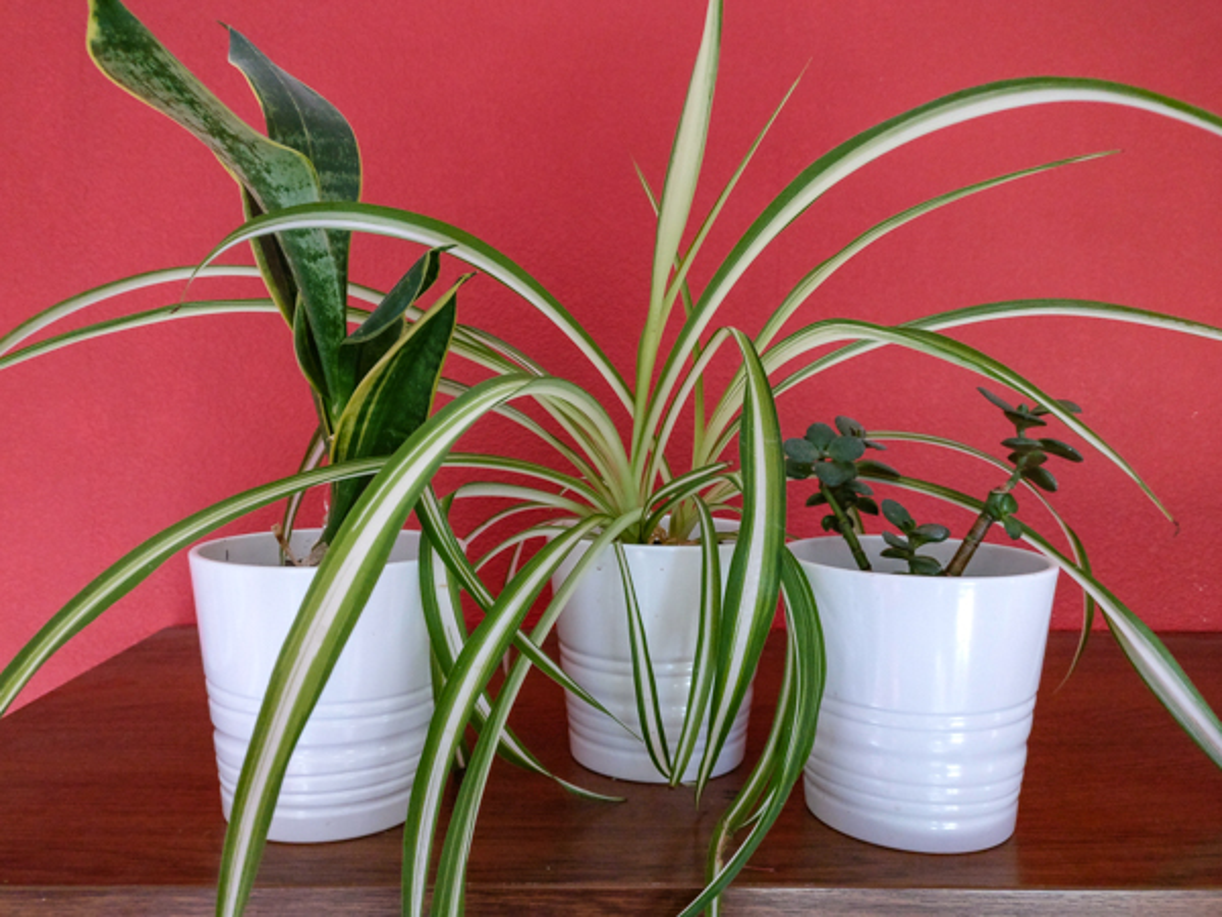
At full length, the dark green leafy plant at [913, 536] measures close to 14.0 cm.
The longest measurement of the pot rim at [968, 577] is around 13.2 cm.
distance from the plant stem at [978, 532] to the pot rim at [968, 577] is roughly 4.9 cm
